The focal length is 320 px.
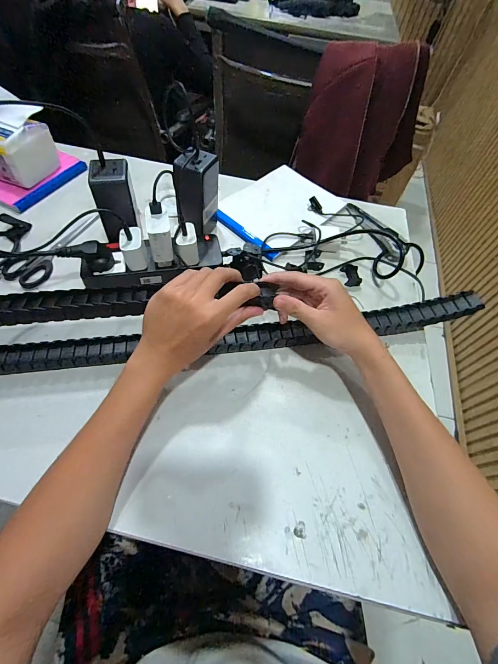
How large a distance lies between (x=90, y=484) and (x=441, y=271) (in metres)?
1.960

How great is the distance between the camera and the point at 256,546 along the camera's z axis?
0.326 metres

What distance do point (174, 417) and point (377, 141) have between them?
73.7 centimetres

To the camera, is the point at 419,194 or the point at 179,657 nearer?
the point at 179,657

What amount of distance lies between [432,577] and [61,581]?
330 mm

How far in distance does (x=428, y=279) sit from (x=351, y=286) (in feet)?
4.769

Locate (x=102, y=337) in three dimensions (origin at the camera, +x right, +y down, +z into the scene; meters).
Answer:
(-0.187, 0.004, 0.398)

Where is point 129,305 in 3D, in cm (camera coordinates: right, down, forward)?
(-12.7, -3.0, 32.7)

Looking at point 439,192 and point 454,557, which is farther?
point 439,192

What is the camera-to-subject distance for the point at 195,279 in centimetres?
31.1

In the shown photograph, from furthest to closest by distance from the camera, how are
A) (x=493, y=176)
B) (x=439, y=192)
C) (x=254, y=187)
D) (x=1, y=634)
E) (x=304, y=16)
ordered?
(x=439, y=192)
(x=493, y=176)
(x=304, y=16)
(x=254, y=187)
(x=1, y=634)

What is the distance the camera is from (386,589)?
32.3cm

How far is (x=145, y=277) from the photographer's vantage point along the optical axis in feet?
1.469

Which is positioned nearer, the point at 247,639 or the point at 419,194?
the point at 247,639

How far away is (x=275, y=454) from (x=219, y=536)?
0.093 metres

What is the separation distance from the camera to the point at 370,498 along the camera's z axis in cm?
35.8

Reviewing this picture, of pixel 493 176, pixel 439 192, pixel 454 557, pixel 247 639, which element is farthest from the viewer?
pixel 439 192

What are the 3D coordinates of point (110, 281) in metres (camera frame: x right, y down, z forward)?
(-0.198, -0.075, 0.437)

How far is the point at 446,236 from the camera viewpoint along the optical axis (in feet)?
6.074

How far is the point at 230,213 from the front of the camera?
56.6cm

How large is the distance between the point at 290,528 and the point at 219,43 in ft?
3.066

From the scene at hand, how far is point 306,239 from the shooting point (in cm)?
54.2

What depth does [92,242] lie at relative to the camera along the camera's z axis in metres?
0.406
